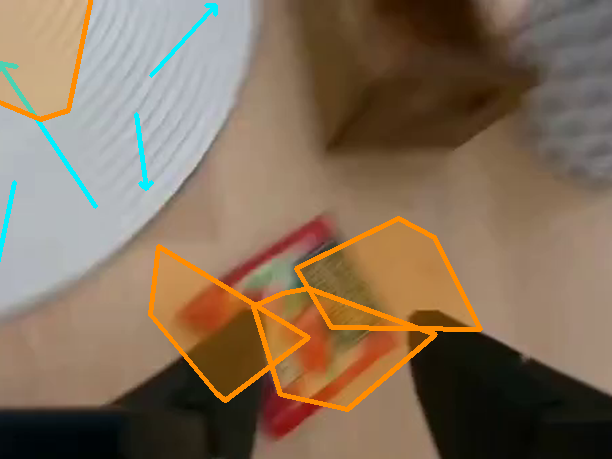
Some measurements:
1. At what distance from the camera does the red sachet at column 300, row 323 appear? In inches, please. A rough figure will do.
7
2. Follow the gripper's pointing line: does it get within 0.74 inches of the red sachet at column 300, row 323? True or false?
False.
